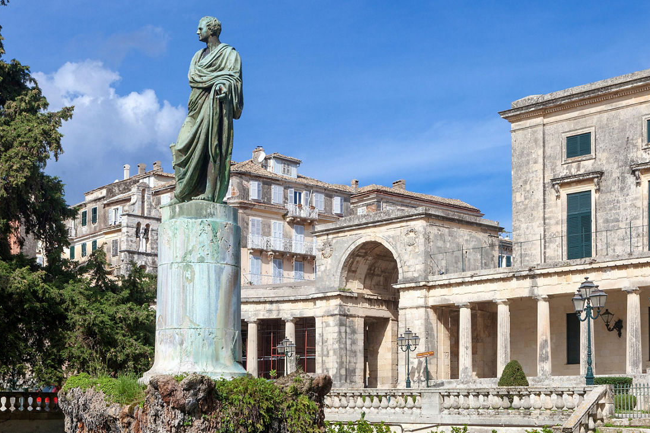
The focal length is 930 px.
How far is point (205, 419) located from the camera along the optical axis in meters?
11.9

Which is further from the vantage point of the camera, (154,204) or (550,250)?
(154,204)

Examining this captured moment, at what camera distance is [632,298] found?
35604 mm

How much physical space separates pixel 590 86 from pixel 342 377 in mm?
17673

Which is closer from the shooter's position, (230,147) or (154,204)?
(230,147)

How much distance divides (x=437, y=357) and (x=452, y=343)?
2.86 metres

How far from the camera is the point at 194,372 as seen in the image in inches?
491

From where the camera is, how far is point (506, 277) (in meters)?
39.7

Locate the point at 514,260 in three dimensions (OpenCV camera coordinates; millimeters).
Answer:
(8491, 1951, 41570)

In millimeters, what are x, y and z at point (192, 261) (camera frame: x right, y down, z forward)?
(-1865, 640, 13201)

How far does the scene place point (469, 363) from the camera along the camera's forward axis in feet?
135

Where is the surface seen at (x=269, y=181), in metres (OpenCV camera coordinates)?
(-3.71, -2.34, 62.85)

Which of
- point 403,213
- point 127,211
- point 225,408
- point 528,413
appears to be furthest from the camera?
point 127,211

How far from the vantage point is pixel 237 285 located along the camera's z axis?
535 inches

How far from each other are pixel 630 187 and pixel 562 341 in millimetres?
7276

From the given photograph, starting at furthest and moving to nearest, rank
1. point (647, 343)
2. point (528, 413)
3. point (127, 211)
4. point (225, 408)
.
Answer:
point (127, 211)
point (647, 343)
point (528, 413)
point (225, 408)

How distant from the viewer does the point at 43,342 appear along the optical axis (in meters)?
24.0

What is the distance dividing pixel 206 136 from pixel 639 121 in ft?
97.7

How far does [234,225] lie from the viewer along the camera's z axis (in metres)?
13.7

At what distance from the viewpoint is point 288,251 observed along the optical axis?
2469 inches

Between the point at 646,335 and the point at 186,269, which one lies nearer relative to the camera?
the point at 186,269

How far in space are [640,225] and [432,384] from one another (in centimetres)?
1111

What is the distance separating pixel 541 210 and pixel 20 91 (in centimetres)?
2385
